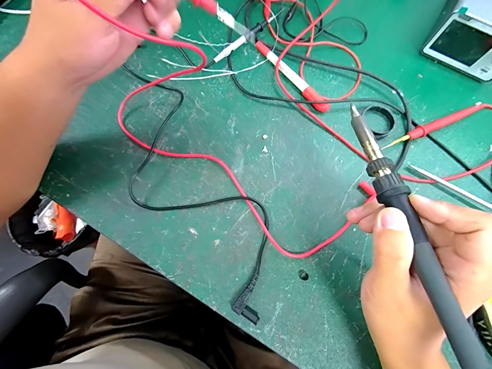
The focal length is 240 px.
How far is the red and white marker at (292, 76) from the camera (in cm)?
33.2
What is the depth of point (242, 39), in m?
0.343
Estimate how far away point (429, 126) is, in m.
0.303
